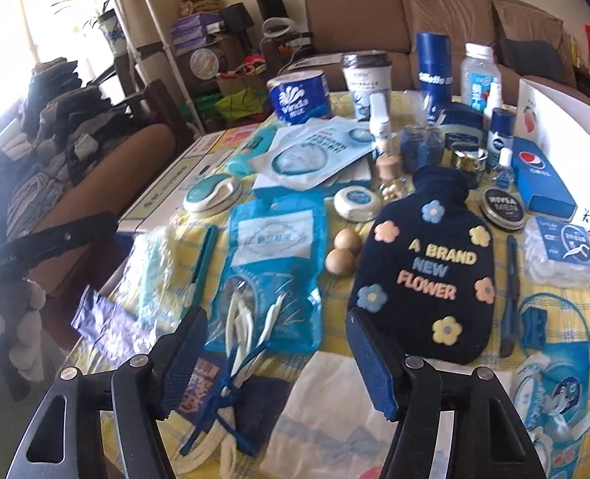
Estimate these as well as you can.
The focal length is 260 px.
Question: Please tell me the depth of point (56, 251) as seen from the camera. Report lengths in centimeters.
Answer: 11.0 centimeters

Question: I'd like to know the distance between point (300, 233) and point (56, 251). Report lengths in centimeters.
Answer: 20.4 centimeters

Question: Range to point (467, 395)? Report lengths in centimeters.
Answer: 5.8 centimeters

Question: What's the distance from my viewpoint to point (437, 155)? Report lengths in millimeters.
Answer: 255 millimeters

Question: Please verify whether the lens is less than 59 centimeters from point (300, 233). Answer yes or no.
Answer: yes

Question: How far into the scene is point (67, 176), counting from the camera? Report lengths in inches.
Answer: 23.5 inches

